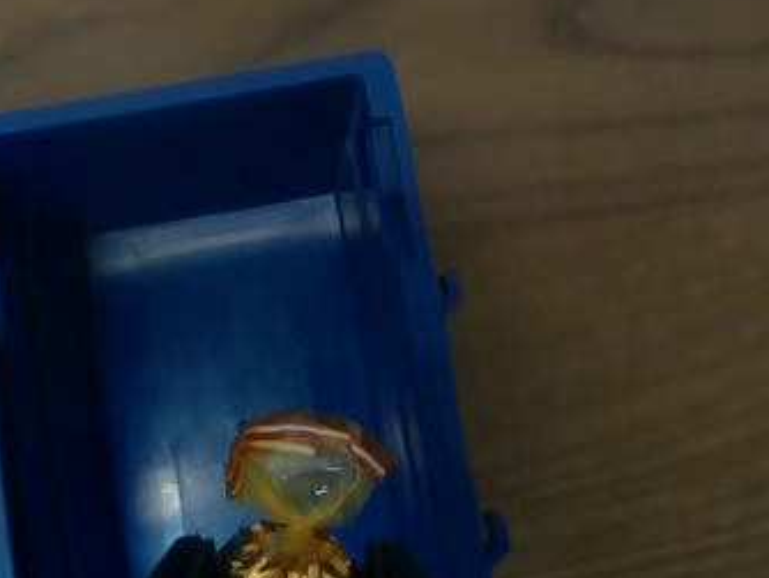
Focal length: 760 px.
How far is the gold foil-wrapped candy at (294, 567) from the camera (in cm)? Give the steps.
Actual size ≈ 1.5 cm
Edge pixels: (221, 561), (354, 573)
Size in pixels = sqrt((354 - 221)^2 + (573 - 561)^2) = 134 px
Distance = focal length * actual size / size in pixels = 760 * 1.5 / 134 = 8.5 cm
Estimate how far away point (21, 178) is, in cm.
17.9
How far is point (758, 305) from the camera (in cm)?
24.1
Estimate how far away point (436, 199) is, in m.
0.242
